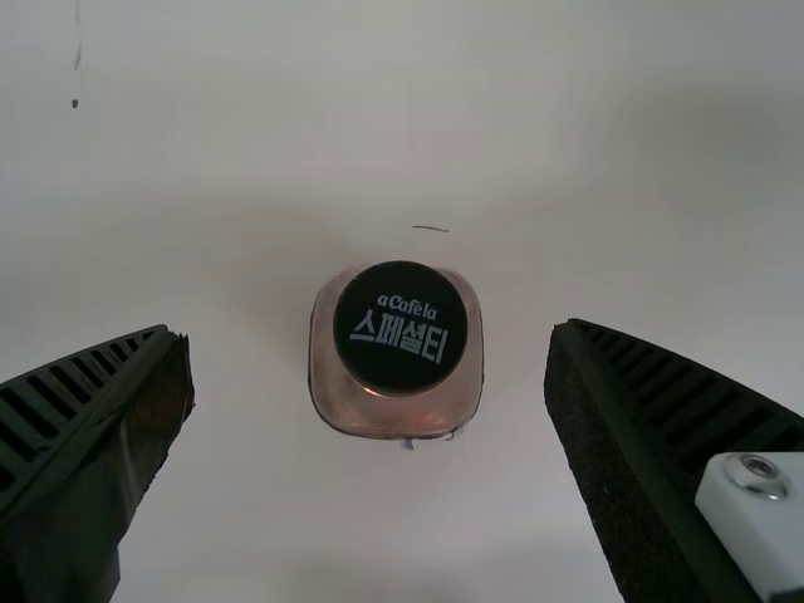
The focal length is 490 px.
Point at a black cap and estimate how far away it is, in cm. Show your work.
Pixel: (400, 314)
Opposite edges: (400, 261), (400, 395)
Span in pixels = 395 - 261 = 134 px
Physical span ≈ 3.8 cm
Depth = focal length * physical span / span in pixels = 490 * 3.8 / 134 = 13.9 cm
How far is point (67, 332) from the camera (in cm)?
29.6
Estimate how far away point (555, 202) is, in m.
0.329
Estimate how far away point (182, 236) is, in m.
0.313
